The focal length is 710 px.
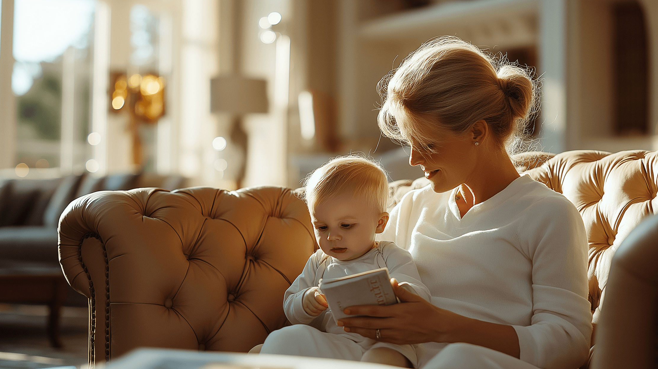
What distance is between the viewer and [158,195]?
181 cm

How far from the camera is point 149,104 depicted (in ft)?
21.0

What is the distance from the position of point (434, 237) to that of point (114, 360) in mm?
783

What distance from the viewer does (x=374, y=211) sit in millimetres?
1597

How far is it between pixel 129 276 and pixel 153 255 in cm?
7

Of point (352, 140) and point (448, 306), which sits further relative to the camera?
point (352, 140)

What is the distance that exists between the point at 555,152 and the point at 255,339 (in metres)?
4.03

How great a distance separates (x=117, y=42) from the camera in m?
7.18

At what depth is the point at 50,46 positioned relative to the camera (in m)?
6.95

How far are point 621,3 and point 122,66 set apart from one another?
186 inches

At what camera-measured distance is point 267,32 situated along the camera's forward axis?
6.47 metres

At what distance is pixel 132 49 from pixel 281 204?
5.85m

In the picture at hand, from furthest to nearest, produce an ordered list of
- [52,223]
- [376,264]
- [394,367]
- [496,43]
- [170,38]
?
[170,38] → [496,43] → [52,223] → [376,264] → [394,367]

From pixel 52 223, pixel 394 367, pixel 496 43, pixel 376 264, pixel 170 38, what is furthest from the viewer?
pixel 170 38

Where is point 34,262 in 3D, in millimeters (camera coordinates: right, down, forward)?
(-1930, 511, 4709)

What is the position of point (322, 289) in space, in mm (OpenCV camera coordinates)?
(-13, 196, 1329)

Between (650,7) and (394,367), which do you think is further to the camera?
(650,7)

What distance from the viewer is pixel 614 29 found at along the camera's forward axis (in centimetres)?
545

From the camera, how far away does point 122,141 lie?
7249 millimetres

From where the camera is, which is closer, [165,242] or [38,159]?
[165,242]

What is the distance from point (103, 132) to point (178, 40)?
1246 millimetres

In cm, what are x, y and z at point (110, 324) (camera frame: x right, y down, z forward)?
(-51, 32, 165)

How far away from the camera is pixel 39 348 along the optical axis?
12.3ft
